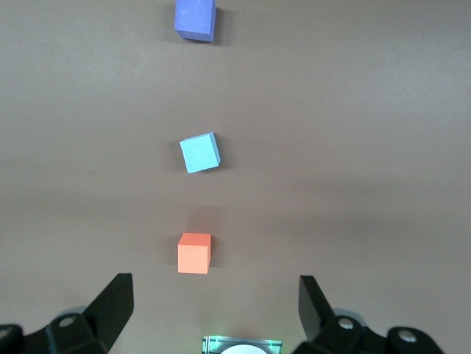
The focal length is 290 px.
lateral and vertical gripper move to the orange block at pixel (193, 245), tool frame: left: 0.074 m, then down: 0.124 m
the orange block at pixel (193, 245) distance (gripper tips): 0.430 m
